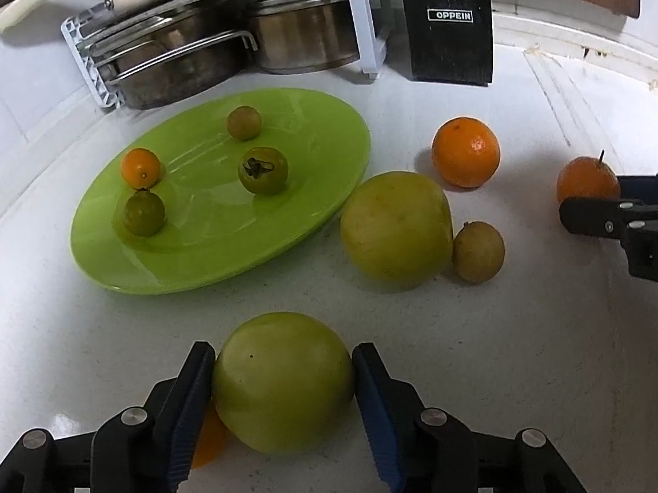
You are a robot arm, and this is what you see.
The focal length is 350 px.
Need to know the nearer one: the large green apple at pixel (282, 390) or the small orange at pixel (466, 147).
large green apple
Please work out how wide the large green apple at pixel (282, 390) is. Answer in cm. No need to be exact.
4
What's the range from the camera to the lime-green plate (cm)? No need to be exact.
20
